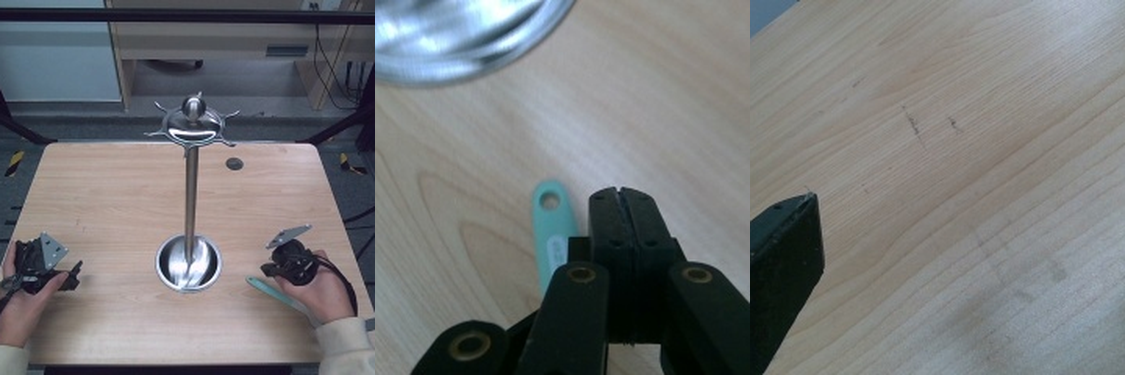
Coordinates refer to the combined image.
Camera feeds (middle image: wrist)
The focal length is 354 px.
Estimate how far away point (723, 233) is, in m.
0.14
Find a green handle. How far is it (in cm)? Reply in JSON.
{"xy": [551, 233], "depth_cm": 13.1}
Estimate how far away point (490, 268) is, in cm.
13.4
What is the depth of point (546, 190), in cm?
13.9
